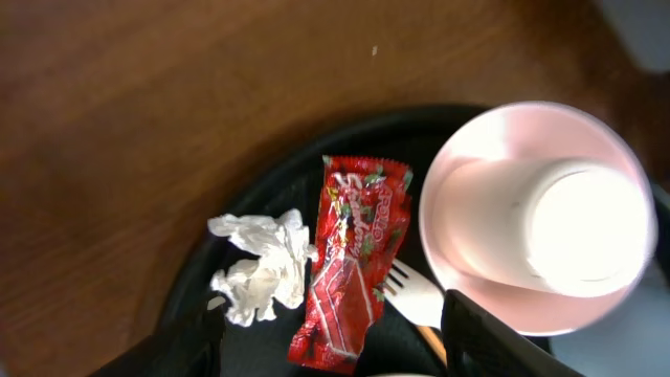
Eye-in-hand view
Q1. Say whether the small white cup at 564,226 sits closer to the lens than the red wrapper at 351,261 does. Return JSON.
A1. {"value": true}

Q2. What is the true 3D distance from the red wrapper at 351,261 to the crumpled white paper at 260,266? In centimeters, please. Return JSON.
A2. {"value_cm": 5.7}

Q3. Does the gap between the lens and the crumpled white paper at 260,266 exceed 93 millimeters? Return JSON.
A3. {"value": true}

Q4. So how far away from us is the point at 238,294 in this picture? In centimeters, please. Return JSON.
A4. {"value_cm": 21.3}

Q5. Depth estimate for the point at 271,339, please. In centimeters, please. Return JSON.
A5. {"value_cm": 22.1}

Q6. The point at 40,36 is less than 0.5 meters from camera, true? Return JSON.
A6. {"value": true}

